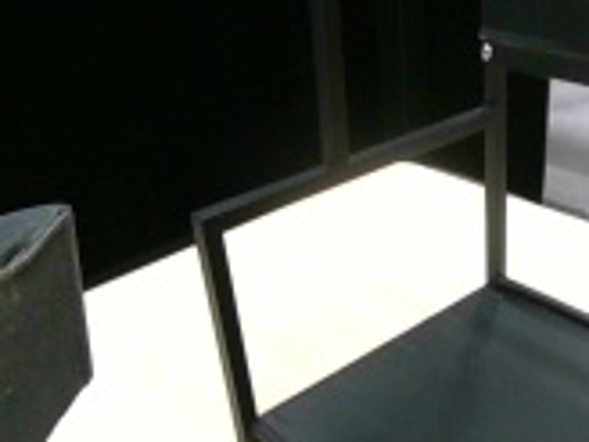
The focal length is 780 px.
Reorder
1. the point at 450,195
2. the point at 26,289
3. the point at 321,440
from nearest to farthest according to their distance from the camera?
the point at 26,289
the point at 321,440
the point at 450,195

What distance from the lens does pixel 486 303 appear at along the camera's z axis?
0.48 m

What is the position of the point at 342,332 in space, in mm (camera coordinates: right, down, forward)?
(32, 69, 492)

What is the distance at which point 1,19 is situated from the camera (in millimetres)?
1320

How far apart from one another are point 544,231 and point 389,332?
0.580ft

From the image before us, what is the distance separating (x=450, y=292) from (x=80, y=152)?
110.7cm

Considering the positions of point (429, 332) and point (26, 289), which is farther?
point (429, 332)

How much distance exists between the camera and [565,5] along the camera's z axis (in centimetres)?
37.4

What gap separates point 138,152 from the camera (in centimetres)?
157.0

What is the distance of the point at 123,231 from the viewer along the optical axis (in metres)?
1.61

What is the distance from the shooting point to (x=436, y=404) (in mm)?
407

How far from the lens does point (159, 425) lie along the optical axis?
439 mm

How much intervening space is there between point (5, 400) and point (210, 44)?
5.072 feet

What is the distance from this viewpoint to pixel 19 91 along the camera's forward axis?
1.38 metres

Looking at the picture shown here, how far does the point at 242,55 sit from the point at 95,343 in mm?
1195

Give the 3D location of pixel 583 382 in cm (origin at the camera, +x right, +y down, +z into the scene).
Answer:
(15.4, 8.6, 40.6)

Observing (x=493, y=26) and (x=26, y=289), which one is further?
(x=493, y=26)

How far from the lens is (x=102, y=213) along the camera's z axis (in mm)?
1568

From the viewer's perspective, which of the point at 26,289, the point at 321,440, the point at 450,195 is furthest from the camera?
the point at 450,195

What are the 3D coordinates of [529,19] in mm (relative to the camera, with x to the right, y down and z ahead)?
(124, -106, 395)

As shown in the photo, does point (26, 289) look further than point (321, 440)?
No

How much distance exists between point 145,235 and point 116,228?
0.07 metres

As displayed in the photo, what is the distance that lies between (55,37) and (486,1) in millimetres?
1117
